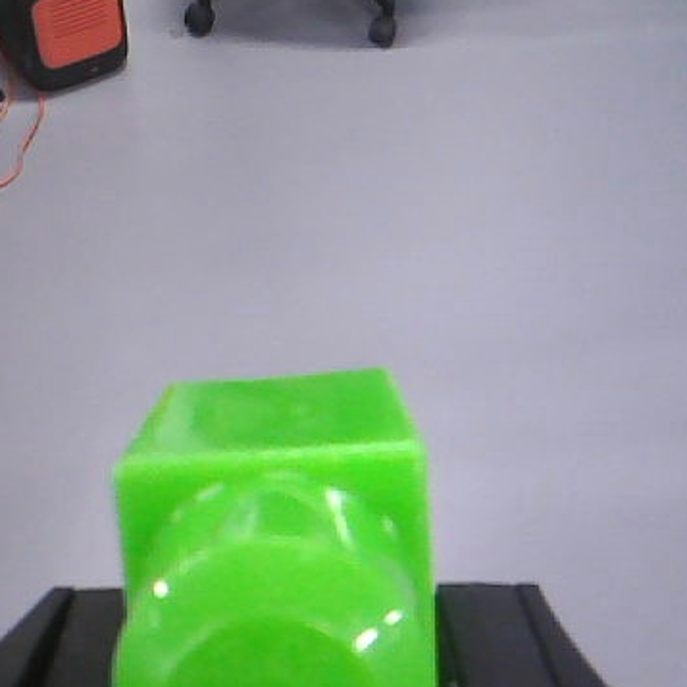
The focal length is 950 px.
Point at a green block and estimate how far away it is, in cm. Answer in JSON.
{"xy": [276, 666], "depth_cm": 9.0}
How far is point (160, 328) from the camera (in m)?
1.485
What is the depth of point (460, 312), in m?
1.522
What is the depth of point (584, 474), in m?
1.352
